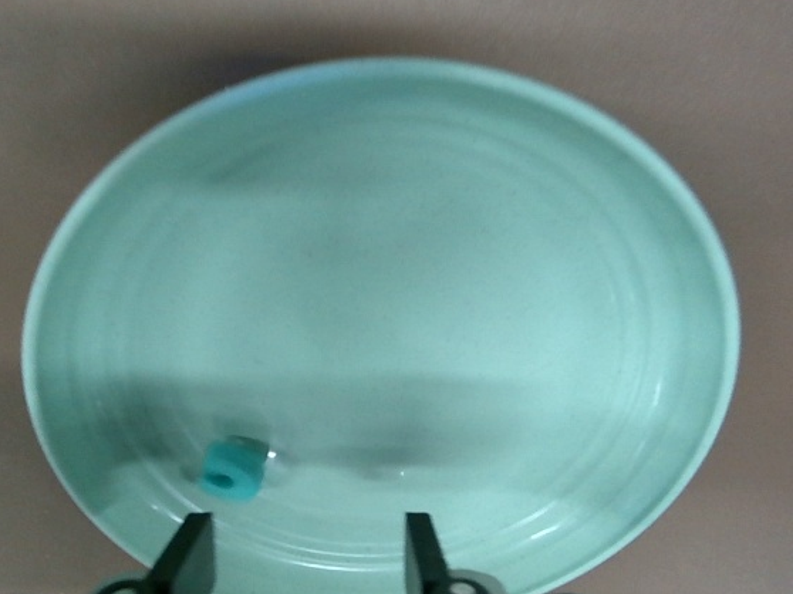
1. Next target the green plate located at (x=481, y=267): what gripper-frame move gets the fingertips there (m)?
right by 0.050, up by 0.081, back by 0.000
